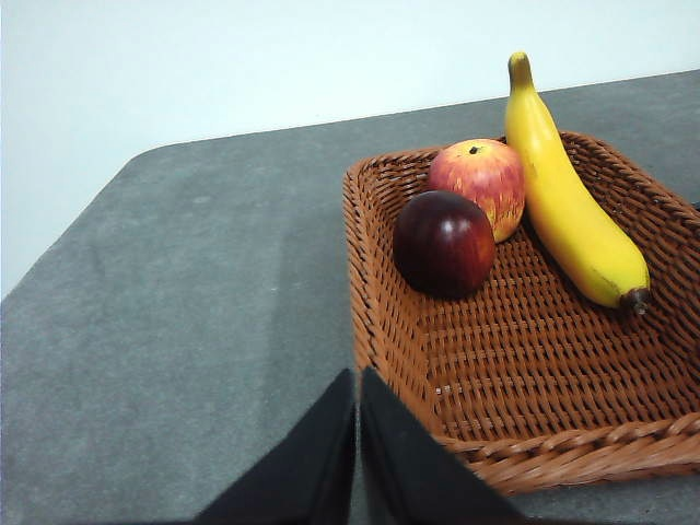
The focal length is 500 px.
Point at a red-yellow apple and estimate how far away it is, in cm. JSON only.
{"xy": [481, 181], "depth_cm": 32.9}
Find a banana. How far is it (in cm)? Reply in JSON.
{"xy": [569, 209], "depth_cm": 31.7}
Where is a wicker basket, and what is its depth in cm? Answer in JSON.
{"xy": [405, 362], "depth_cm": 24.3}
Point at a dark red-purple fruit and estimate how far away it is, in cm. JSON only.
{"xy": [443, 244], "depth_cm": 29.4}
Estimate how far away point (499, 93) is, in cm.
70.2
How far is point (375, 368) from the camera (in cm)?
20.3
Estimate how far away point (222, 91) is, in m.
0.665
